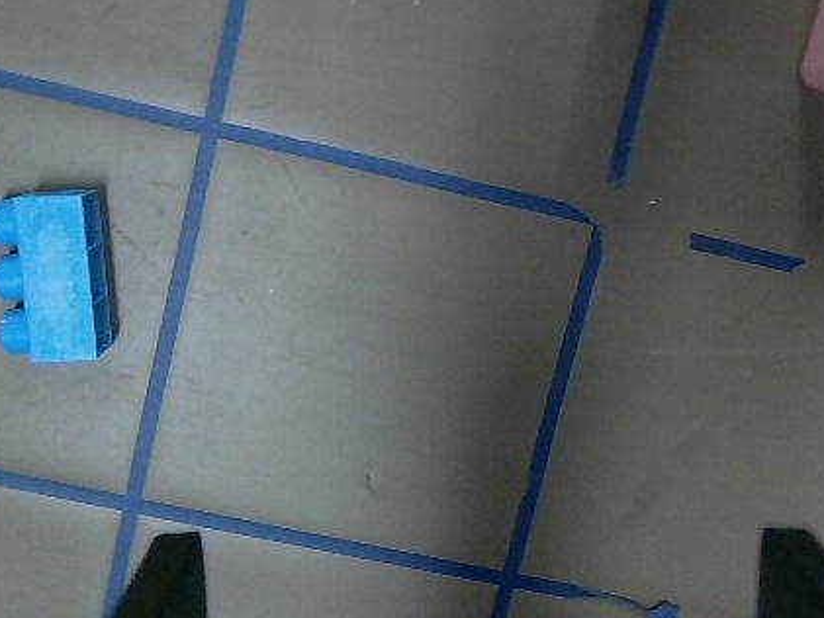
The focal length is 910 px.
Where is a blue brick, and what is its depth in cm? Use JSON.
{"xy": [51, 274], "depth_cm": 50.5}
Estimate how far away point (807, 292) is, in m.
0.567
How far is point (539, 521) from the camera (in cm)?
57.6
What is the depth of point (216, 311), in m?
0.545
